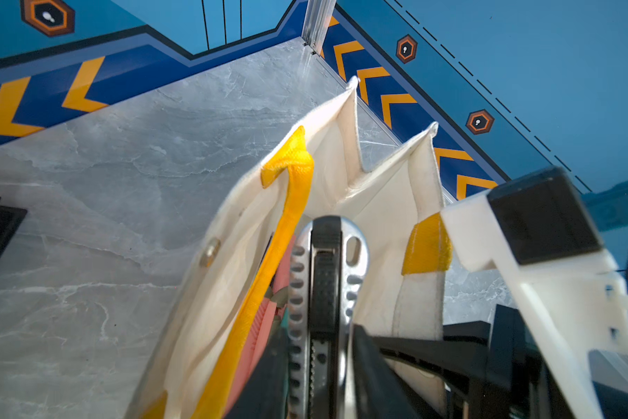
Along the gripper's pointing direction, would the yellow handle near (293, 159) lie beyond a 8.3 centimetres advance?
Nope

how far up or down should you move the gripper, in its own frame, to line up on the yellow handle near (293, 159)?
Up by 5.5 centimetres

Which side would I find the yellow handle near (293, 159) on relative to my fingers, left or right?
Left

